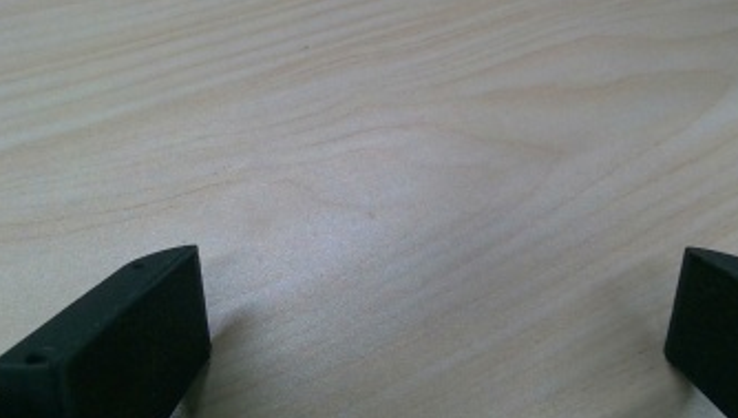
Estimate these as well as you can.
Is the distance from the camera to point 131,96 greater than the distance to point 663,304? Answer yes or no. Yes
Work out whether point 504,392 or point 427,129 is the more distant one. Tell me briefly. It's point 427,129.
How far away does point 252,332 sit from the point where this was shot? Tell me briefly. Roughly 5.2 inches from the viewpoint.
